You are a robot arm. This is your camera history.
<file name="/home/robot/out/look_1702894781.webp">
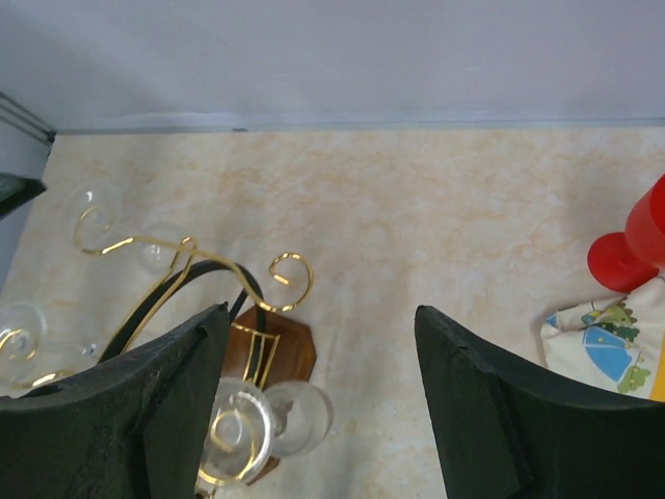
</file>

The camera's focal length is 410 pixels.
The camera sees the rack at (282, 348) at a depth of 21.6 in.
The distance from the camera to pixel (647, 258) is 15.2 in.
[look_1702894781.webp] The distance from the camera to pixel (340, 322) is 21.8 in.
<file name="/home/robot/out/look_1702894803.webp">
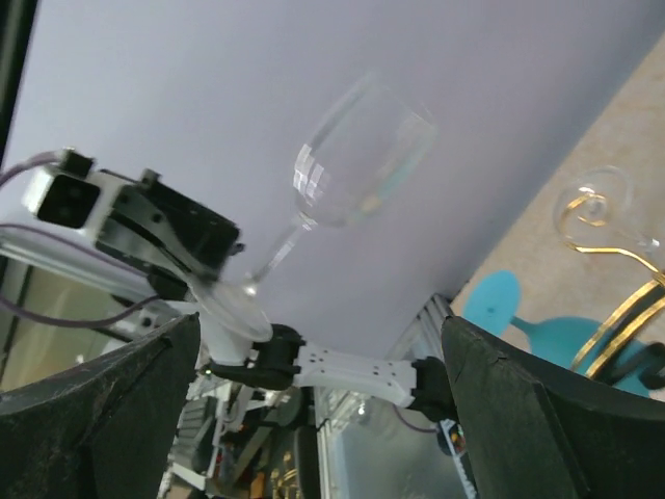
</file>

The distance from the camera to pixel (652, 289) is 10.0 in.
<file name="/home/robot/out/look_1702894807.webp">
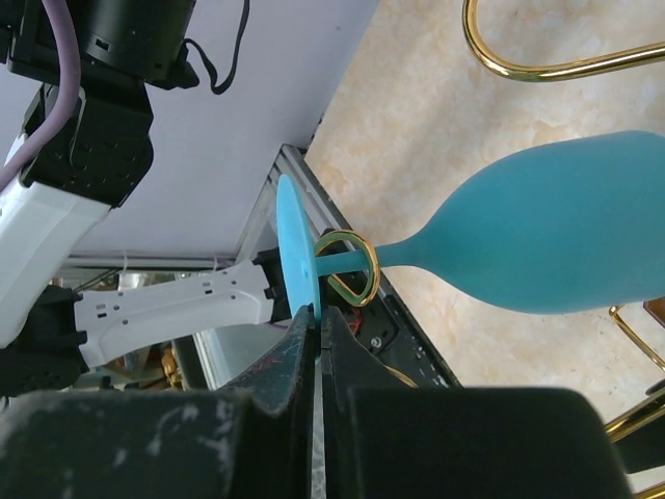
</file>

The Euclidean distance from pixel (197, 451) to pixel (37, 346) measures 16.3 in.
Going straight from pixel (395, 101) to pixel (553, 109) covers 8.2 in.
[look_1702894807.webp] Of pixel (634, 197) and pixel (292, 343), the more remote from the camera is pixel (634, 197).
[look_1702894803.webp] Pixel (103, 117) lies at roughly 29.0 in from the camera.
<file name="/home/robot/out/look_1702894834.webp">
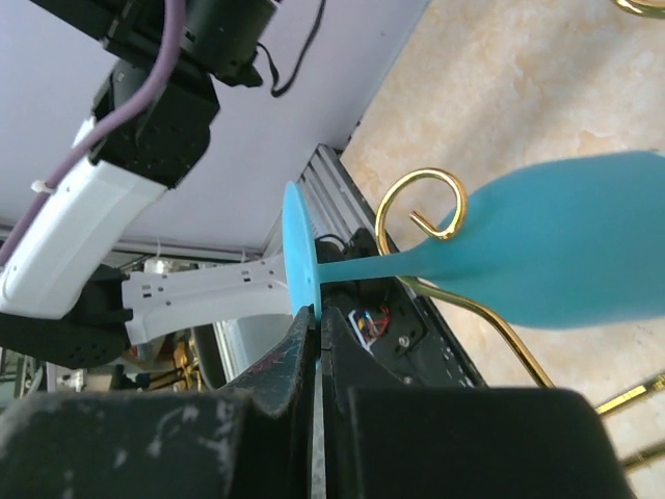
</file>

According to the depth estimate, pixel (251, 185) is 30.1 in from the camera.
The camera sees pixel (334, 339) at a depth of 4.2 in.
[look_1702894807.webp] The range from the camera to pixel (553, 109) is 14.6 in.
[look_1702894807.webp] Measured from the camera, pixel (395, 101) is 20.7 in away.
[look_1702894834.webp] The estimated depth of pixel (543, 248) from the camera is 5.9 in.
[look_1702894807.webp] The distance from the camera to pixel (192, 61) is 22.4 in.
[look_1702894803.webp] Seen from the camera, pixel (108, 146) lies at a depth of 30.0 in.
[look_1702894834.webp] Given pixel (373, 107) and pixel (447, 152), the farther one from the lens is pixel (373, 107).
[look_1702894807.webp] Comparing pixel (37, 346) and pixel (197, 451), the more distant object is pixel (37, 346).
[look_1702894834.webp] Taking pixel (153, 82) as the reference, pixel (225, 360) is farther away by 30.9 in.
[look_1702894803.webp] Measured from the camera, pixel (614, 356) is 10.7 in away.
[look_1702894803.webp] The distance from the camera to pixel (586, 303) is 24.1 in.
